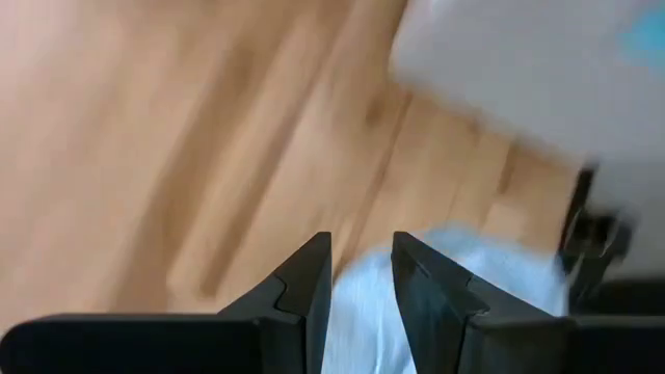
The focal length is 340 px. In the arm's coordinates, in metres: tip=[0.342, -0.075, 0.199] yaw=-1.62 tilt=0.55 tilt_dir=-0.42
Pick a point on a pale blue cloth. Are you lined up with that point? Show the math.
Pale blue cloth: pixel (361, 331)
Where the gripper would land: (296, 245)
Gap right in the picture: about 0.059 m
Gap up in the picture: about -0.078 m
Picture right, in the arm's axes = (cos(yaw), sin(yaw)) = (cos(-1.62), sin(-1.62)) = (-0.049, -0.999)
Picture up, in the arm's axes = (-sin(yaw), cos(yaw)) = (0.999, -0.049)
Move = gap right * picture right + gap up * picture up = 0.059 * (-0.049, -0.999) + (-0.078) * (0.999, -0.049) = (-0.081, -0.055) m
New position = tip + move = (0.342, -0.075) + (-0.081, -0.055) = (0.261, -0.130) m
Distance to move = sqrt((-0.081)^2 + (-0.055)^2) = 0.098 m
Lined up (within 0.02 m)? 0.098 >= 0.02, so no
